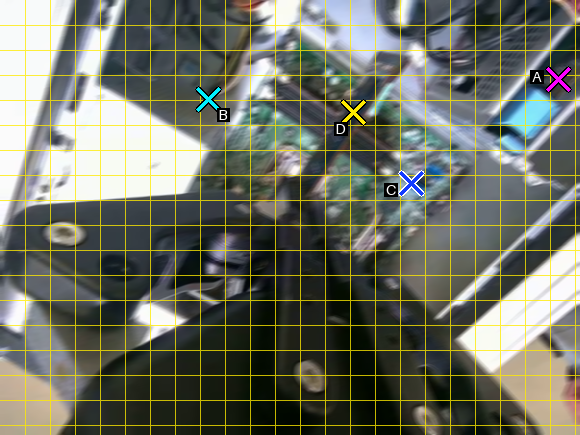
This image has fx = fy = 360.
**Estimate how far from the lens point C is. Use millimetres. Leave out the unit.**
411

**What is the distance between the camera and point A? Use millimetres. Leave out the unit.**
234

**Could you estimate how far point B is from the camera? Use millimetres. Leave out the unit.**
359

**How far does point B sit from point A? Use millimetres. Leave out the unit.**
289

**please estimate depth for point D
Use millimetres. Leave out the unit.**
157

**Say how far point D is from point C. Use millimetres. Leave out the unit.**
278

